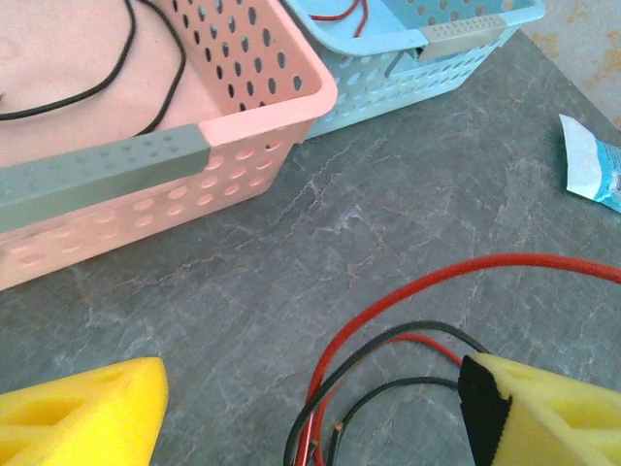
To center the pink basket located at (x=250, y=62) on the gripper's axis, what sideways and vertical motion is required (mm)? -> 32 millimeters left, then 66 millimeters up
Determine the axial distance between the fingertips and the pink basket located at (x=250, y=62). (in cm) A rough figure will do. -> 14 centimeters
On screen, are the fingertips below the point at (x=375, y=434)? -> no
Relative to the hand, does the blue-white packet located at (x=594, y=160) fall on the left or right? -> right
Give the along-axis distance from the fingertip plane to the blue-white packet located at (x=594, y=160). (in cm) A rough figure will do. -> 25 centimeters
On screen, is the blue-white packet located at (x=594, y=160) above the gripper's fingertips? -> yes
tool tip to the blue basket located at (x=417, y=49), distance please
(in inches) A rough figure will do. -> 7 inches
